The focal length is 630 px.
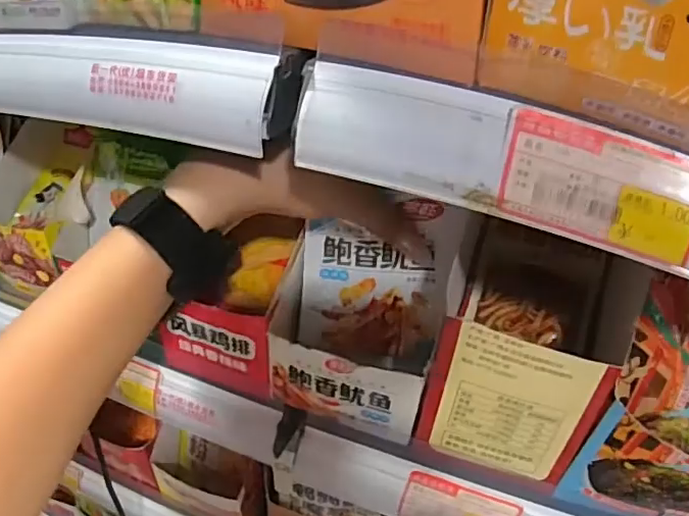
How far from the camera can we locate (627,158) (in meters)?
0.19

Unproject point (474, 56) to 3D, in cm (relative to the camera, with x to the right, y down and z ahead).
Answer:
(4.6, -7.3, 21.4)

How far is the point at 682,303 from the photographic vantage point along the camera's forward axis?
0.29m

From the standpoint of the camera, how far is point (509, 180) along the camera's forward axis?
0.21m

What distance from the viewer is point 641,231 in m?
0.20

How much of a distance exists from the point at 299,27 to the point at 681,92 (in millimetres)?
137

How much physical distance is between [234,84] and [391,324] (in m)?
0.19

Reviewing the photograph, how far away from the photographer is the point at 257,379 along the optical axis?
14.52 inches

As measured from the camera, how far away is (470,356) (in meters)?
0.29

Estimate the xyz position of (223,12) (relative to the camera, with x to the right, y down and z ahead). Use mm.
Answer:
(-46, -99, 234)

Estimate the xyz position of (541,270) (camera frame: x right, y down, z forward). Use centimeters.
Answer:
(13.5, 0.6, 41.7)

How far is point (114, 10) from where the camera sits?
0.25 m

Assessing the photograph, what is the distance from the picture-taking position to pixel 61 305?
24.5 cm

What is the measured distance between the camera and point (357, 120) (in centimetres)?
22.0
